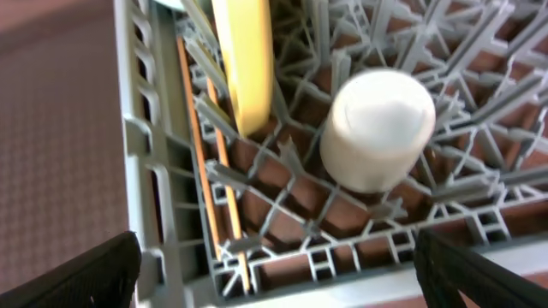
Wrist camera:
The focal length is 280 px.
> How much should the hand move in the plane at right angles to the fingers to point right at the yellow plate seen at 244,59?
Left: 1.3 centimeters / up: 5.7 centimeters.
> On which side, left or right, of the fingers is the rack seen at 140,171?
Left.
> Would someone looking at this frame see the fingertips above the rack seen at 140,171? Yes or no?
No.
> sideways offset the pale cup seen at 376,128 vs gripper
Right: 5.9 centimeters.
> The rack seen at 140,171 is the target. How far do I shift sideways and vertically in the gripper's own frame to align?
Left: 9.7 centimeters / down: 2.6 centimeters.
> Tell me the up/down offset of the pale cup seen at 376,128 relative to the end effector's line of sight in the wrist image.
Up: 1.8 centimeters.
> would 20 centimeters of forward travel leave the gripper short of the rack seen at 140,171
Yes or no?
No.
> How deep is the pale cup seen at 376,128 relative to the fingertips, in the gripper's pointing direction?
Roughly 7.7 centimeters.
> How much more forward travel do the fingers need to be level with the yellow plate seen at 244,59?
Roughly 6.8 centimeters.
